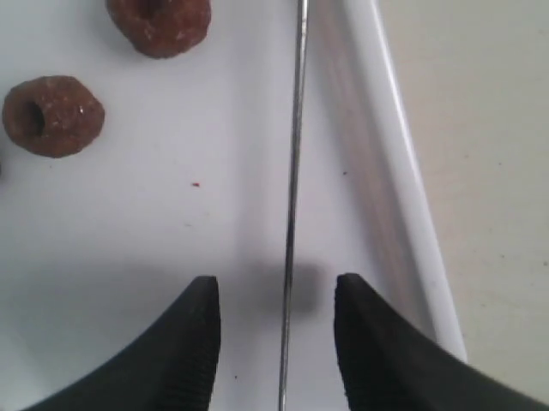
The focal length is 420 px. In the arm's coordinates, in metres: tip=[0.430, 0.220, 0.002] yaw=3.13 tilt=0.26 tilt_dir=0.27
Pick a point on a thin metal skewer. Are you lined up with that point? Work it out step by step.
Thin metal skewer: pixel (286, 346)
Spot straight below the gripper: (289, 278)
Offset right in the picture ≈ 0.000 m
Offset up in the picture ≈ -0.028 m
Picture right, in the arm's axes = (cos(yaw), sin(yaw)) = (cos(3.13), sin(3.13)) = (-1.000, 0.012)
Picture up, in the arm's axes = (-sin(yaw), cos(yaw)) = (-0.012, -1.000)
Move = offset right × picture right + offset up × picture up = 0.000 × (-1.000, 0.012) + (-0.028) × (-0.012, -1.000) = (0.000, 0.028) m
Target = tip + move = (0.430, 0.220) + (0.000, 0.028) = (0.430, 0.248) m
Distance to move = √(0.000² + 0.028²) = 0.028 m
Lined up (within 0.02 m)? 0.028 ≥ 0.02, so no
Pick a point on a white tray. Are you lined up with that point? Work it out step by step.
White tray: pixel (109, 229)
Spot straight below the gripper: (289, 278)
Offset right in the picture ≈ -0.064 m
Offset up in the picture ≈ 0.006 m
Picture right, in the arm's axes = (cos(yaw), sin(yaw)) = (cos(3.13), sin(3.13)) = (-1.000, 0.012)
Picture up, in the arm's axes = (-sin(yaw), cos(yaw)) = (-0.012, -1.000)
Move = offset right × picture right + offset up × picture up = -0.064 × (-1.000, 0.012) + 0.006 × (-0.012, -1.000) = (0.064, -0.007) m
Target = tip + move = (0.430, 0.220) + (0.064, -0.007) = (0.494, 0.213) m
Distance to move = √(0.064² + (-0.007)²) = 0.064 m
Lined up (within 0.02 m)? 0.064 ≥ 0.02, so no
